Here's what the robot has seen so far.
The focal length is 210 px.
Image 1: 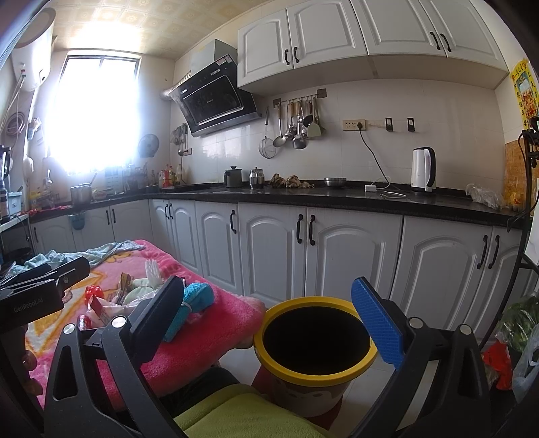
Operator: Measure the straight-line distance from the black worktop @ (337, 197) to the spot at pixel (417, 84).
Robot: approx. 101.1 cm
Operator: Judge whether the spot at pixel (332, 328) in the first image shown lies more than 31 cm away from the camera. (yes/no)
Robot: yes
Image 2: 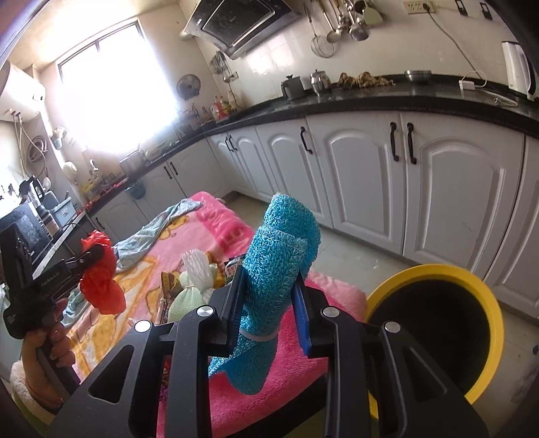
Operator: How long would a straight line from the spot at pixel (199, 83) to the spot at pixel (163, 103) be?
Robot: approx. 47.2 cm
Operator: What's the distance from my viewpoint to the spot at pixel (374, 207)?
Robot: approx. 74.1 cm
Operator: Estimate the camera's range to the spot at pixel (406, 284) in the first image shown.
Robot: approx. 63.8 cm
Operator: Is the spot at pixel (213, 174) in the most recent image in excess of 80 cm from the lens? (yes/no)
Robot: yes
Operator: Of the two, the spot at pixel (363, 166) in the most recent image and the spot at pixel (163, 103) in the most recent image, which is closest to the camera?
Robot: the spot at pixel (363, 166) in the most recent image
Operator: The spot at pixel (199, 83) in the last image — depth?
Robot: approx. 189.8 cm
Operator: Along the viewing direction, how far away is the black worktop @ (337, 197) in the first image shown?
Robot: approx. 73.8 cm
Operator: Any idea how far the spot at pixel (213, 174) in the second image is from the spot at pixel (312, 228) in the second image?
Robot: approx. 183.7 cm
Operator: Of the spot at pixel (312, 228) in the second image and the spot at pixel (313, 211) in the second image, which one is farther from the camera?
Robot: the spot at pixel (313, 211) in the second image
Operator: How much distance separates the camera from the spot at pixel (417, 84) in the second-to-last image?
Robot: approx. 80.7 cm
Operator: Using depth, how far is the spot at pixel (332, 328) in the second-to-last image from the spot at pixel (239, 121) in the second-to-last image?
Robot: approx. 163.4 cm
